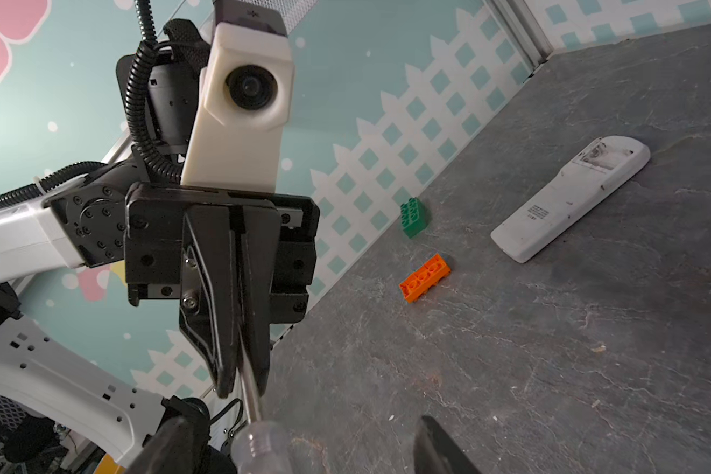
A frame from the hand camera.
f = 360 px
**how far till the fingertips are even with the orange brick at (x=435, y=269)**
about 31.7 centimetres

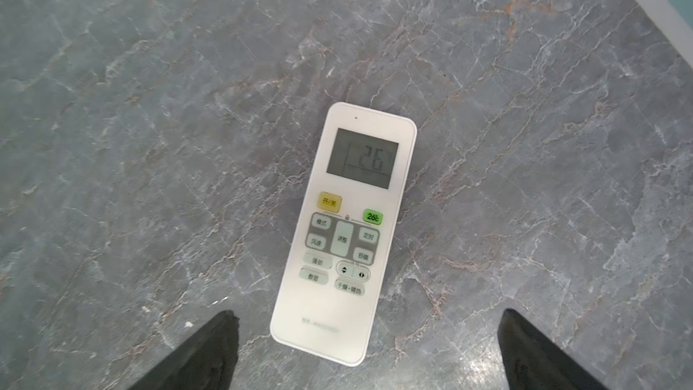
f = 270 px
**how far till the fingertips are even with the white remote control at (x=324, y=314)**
about 3.7 centimetres

